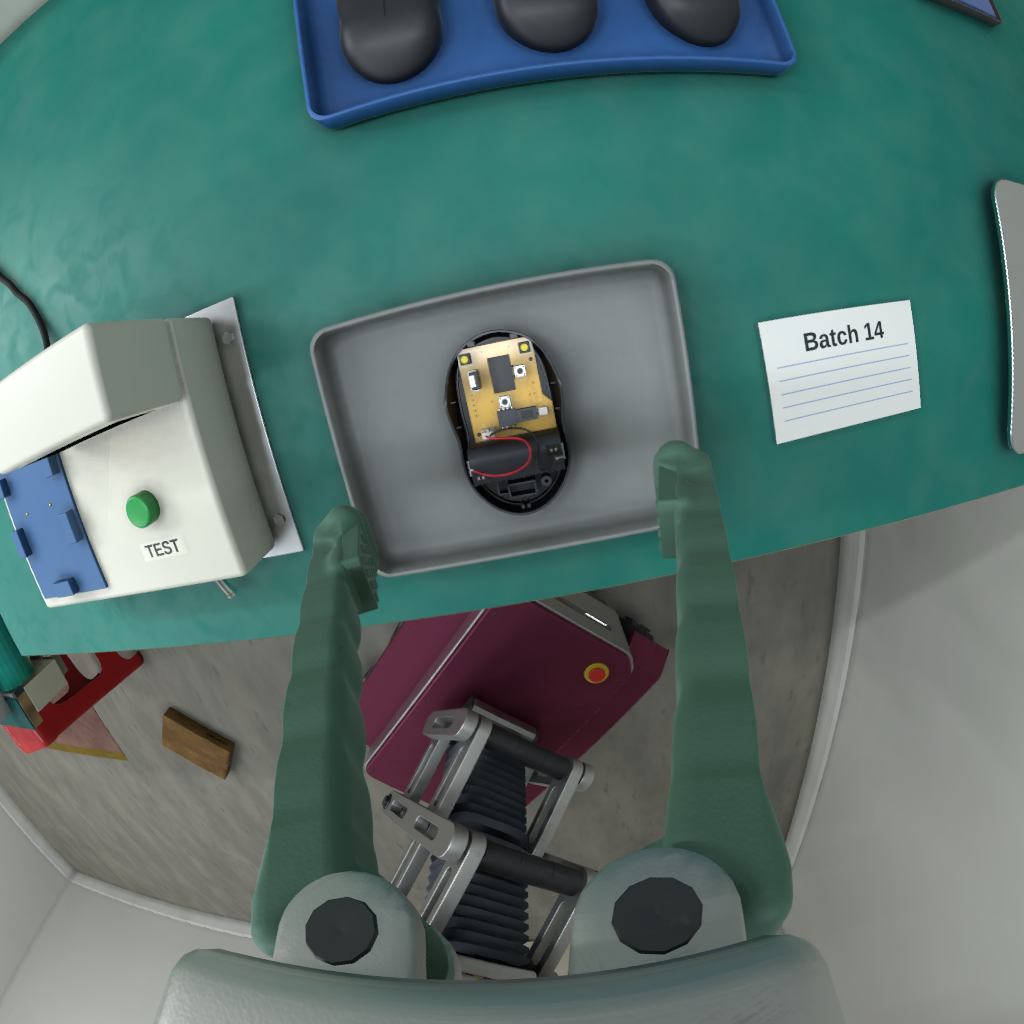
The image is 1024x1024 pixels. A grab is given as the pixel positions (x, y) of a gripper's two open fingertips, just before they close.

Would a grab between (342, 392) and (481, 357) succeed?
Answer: No

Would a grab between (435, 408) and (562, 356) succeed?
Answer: Yes

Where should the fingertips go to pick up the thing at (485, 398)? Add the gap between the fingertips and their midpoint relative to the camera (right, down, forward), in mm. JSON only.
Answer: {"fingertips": [[435, 434], [582, 411]], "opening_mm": 84, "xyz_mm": [-2, -50, 285]}

